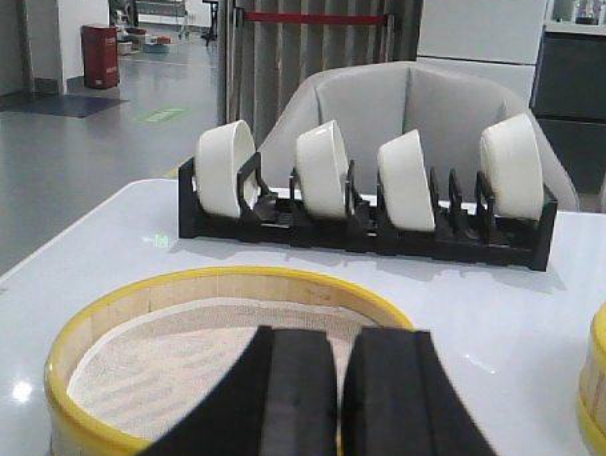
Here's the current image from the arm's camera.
* **the spot at (446, 271) depth estimate:** 26.4 inches
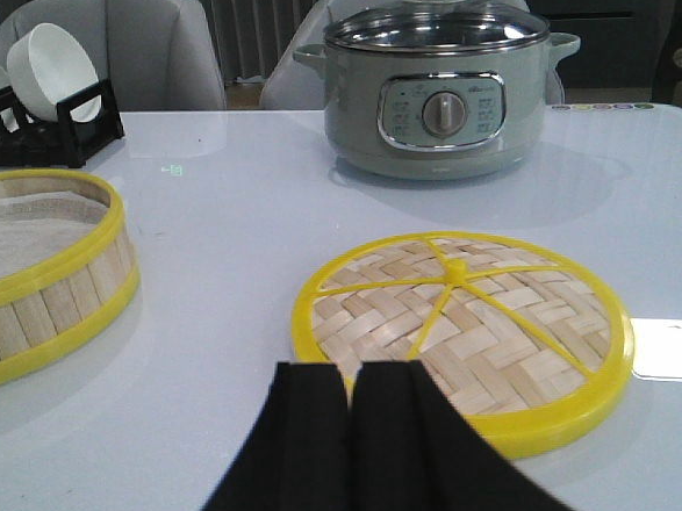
* **the woven lid at pixel (464, 322) depth estimate:** 13.4 inches
